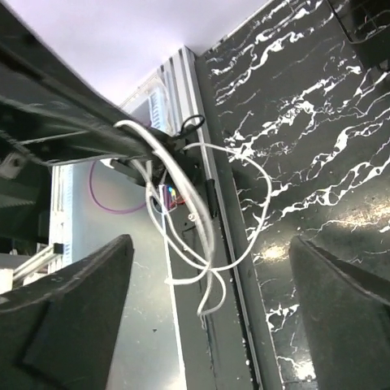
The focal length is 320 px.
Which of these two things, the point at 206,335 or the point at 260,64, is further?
the point at 260,64

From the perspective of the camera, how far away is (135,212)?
0.674 meters

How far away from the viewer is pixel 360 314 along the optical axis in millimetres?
75

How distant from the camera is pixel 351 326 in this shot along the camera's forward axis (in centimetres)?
7.9

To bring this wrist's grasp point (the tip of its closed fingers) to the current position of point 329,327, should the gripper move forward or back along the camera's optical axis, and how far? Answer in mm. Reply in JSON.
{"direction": "back", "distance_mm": 54}

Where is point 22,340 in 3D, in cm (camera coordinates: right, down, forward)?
(-3.4, 2.9, 6.4)

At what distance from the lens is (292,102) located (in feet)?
1.565

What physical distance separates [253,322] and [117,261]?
0.365 metres

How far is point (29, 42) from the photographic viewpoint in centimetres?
16.5

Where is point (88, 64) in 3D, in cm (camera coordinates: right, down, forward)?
(-23.7, -29.2, 72.7)

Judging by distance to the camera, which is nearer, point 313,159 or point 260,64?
point 313,159

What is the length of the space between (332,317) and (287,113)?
0.429 metres

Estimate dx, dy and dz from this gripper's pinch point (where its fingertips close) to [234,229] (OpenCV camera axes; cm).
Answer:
(5.5, 3.3, 35.0)

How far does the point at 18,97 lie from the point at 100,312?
115 millimetres

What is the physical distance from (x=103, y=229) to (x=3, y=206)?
40.06 inches

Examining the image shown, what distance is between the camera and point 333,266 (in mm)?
98

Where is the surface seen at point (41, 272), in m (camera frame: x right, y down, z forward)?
(-0.417, 0.212, 0.888)

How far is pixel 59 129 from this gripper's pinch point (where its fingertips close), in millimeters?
107

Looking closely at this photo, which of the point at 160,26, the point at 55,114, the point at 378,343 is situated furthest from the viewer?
the point at 160,26

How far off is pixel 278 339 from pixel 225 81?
44.1cm

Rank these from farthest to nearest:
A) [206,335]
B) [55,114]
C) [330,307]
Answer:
[206,335] → [55,114] → [330,307]

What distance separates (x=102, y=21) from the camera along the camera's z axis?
63.5 cm

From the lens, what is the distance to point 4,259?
1.921 m

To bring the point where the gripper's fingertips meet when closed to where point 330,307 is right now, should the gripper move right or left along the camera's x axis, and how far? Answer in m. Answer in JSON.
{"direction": "right", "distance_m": 0.034}

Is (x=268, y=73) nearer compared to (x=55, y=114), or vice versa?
(x=55, y=114)

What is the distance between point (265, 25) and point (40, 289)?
593 mm

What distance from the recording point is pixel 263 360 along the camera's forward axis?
1.350 ft
